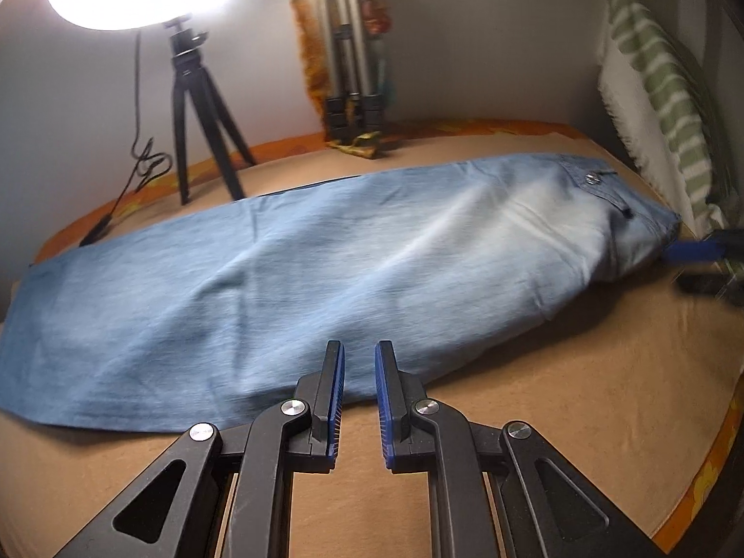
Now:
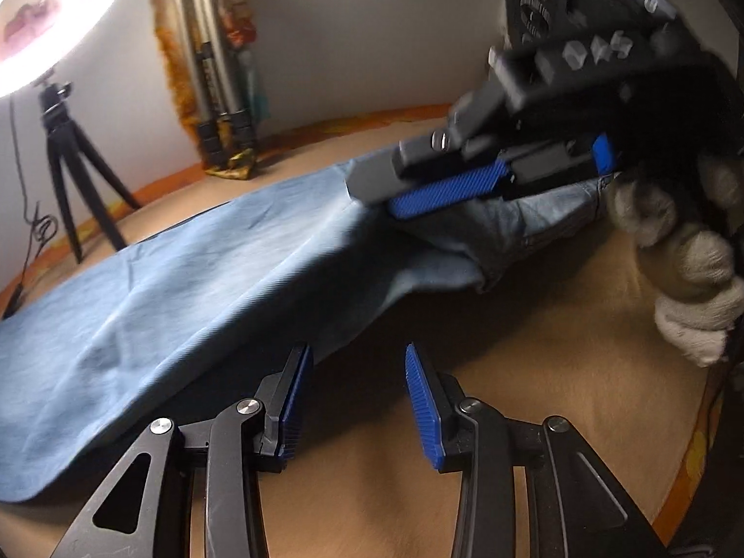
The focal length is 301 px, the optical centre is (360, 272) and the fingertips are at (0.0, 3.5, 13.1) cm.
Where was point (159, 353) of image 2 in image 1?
[289, 297]
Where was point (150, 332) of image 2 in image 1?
[282, 277]
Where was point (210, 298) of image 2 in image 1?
[345, 258]
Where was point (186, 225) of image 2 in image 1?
[315, 188]
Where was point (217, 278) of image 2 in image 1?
[352, 242]
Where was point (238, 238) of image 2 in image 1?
[371, 210]
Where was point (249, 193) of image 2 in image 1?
[379, 172]
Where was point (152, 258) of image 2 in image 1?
[278, 212]
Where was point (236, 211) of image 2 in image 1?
[368, 186]
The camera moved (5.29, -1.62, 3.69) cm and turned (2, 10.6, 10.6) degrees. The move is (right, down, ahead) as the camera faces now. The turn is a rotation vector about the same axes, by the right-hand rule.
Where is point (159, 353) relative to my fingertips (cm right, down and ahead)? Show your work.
In image 1: (289, 297)
Lens distortion: too large to triangulate
Depth by eye ~ 16.4 cm
Right of the camera ~ -13.5 cm
Down from the camera ~ 5.4 cm
Offset = (right, down, depth) - fingertips = (-13.5, 5.4, 16.4) - (0.0, 3.5, 13.1) = (-13.5, 1.9, 3.3) cm
If I closed now, would that point be between the fingertips? no
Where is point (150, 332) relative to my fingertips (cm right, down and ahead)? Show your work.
In image 1: (282, 277)
Lens distortion: too large to triangulate
Depth by eye ~ 17.0 cm
Right of the camera ~ -14.6 cm
Down from the camera ~ 4.2 cm
Offset = (right, down, depth) - fingertips = (-14.6, 4.2, 17.0) - (0.0, 3.5, 13.1) = (-14.6, 0.7, 3.9) cm
If I closed now, would that point be between the fingertips? no
